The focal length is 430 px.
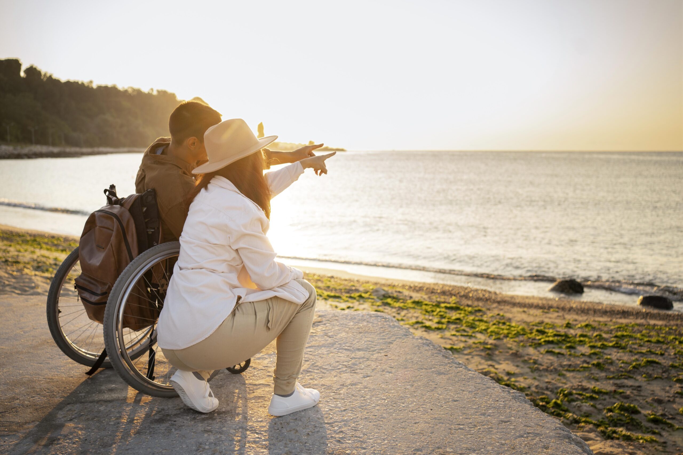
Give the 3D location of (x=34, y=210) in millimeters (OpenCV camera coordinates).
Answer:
(-14519, -782, 20453)

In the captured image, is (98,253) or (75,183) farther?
(75,183)

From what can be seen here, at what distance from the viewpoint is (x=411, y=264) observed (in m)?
12.3

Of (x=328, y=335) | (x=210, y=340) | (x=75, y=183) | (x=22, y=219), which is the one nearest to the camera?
(x=210, y=340)

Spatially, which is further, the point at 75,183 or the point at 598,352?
the point at 75,183

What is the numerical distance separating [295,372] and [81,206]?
79.7 ft

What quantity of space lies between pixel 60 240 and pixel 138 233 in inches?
445

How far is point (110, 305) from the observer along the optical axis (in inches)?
86.0

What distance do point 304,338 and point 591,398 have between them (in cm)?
316

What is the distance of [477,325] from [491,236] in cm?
1239

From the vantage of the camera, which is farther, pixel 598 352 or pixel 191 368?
pixel 598 352

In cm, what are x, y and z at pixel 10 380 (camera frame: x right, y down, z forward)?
(-205, 95, 268)

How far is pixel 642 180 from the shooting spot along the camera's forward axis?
2100 inches

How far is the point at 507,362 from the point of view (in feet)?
15.1

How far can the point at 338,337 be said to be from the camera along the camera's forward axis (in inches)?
138

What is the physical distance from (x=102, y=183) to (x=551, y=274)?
35.6 meters

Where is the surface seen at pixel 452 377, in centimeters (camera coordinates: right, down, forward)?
(75, 101, 291)

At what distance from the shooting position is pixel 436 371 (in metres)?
2.98

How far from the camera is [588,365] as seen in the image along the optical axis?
189 inches

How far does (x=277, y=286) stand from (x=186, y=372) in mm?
665

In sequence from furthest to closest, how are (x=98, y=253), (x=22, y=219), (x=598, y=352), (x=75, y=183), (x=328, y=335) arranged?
(x=75, y=183) → (x=22, y=219) → (x=598, y=352) → (x=328, y=335) → (x=98, y=253)

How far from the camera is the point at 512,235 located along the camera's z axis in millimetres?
17766

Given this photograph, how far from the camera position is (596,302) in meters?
9.38
